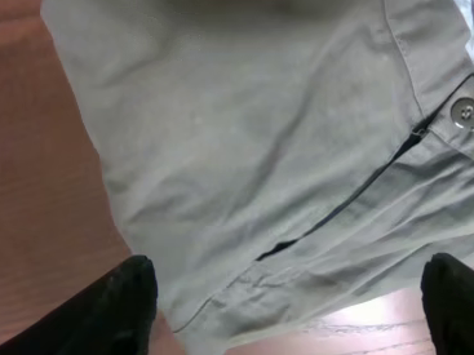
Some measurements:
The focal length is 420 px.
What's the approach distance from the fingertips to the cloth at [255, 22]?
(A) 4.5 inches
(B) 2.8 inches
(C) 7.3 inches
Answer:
(A) 4.5 inches
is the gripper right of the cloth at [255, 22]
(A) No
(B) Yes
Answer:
(B) Yes
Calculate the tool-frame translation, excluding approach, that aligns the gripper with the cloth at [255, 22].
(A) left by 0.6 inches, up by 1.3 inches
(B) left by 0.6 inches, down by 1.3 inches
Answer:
(A) left by 0.6 inches, up by 1.3 inches
